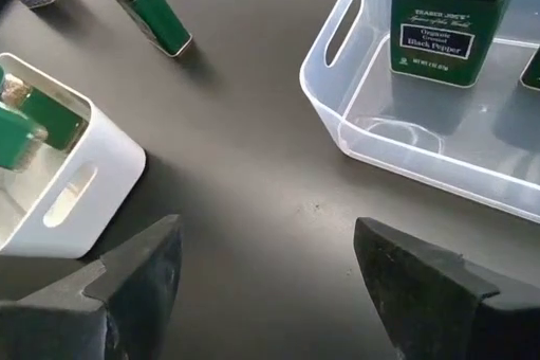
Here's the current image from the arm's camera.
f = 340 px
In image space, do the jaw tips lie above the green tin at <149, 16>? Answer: No.
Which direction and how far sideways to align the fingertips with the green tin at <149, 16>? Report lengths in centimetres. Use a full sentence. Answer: Centering the tool tip on the green tin at <149, 16> calls for a sideways translation of 9.3 centimetres to the left.
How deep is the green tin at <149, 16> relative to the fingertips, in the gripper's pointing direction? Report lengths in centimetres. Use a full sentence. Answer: Projected onto the approach axis, the distance from the fingertips to the green tin at <149, 16> comes to 25.1 centimetres.
